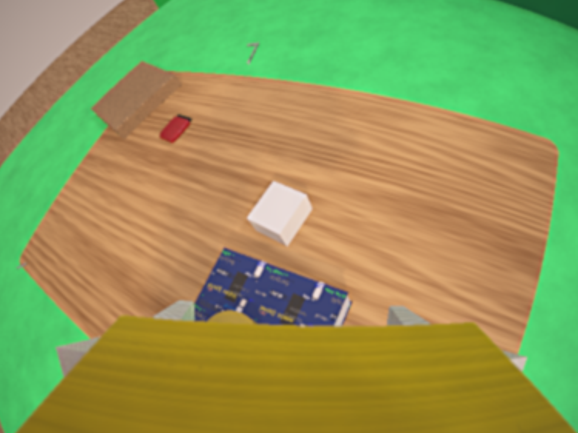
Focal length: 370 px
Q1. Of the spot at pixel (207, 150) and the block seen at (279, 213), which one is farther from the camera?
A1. I'd go with the spot at pixel (207, 150).

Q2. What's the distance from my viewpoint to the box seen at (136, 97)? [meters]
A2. 0.581 meters or so.

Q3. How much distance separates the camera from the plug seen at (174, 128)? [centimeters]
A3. The depth is 52.4 centimeters.

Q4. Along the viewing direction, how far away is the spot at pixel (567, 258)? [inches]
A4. It's roughly 11.5 inches from the lens.

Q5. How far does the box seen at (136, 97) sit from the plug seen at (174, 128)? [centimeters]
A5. 13.2 centimeters

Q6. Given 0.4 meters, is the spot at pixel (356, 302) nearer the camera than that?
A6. yes

